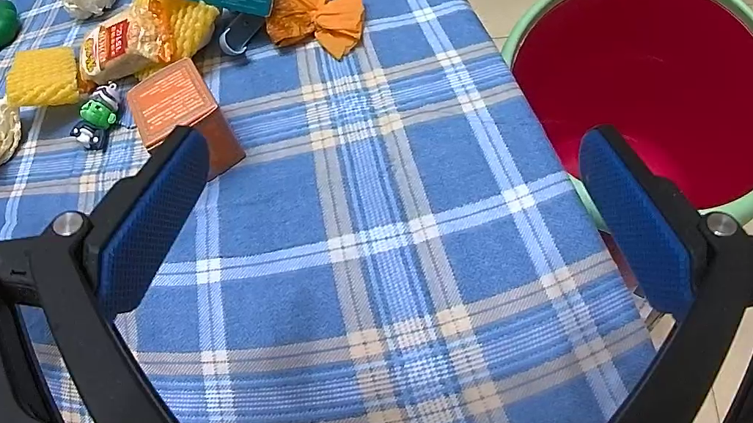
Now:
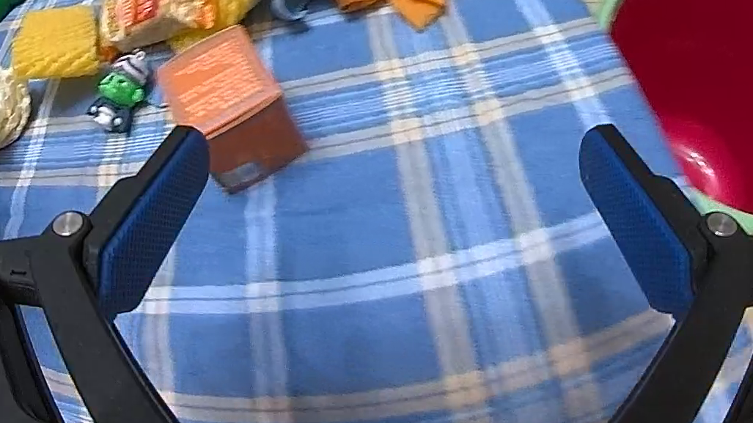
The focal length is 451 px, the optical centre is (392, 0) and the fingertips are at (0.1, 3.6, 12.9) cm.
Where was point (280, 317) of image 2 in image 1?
[221, 286]
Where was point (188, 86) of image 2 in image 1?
[148, 104]
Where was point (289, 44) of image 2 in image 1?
[235, 74]
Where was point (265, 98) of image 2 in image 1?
[207, 111]
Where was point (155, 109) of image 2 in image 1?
[126, 129]
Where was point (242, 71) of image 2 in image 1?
[190, 91]
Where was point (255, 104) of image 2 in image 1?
[199, 115]
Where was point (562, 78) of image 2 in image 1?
[457, 94]
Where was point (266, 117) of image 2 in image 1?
[209, 127]
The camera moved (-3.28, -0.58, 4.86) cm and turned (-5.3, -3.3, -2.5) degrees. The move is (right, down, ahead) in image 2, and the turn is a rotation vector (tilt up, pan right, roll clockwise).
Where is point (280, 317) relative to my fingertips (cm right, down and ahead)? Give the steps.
Match in image 1: (221, 286)
Lens distortion: significant, but it mostly cancels in the depth
Without the rotation = (221, 286) rotated by (5.3, 3.3, 2.5) degrees = (247, 219)
Parallax in y = 219 − 317 = -98 px
Pixels from centre = 219 − 0 = 219 px
Depth = (focal length × move down − pixels from centre × move ahead) ÷ parallax = (451 × (-0.58) − 219 × 4.86) ÷ (-98) = (-261.58 − 1064.34) ÷ (-98) = -1325.92 ÷ (-98) = 13.5 cm
Right of the camera ≈ -4.2 cm
Down from the camera ≈ 11.9 cm
Offset = (right, down, depth) − fingertips = (-4.2, 11.9, 13.5) − (0.1, 3.6, 12.9) = (-4.3, 8.3, 0.6) cm
Is that point where the fingertips would close? no
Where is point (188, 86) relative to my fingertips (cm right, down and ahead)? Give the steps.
Match in image 1: (148, 104)
Lens distortion: too large to triangulate
Depth by eye ≈ 16.8 cm
Right of the camera ≈ -8.3 cm
Down from the camera ≈ 3.5 cm
Offset = (right, down, depth) − fingertips = (-8.3, 3.5, 16.8) − (0.1, 3.6, 12.9) = (-8.4, -0.1, 3.9) cm
Is that point where the fingertips would close? no
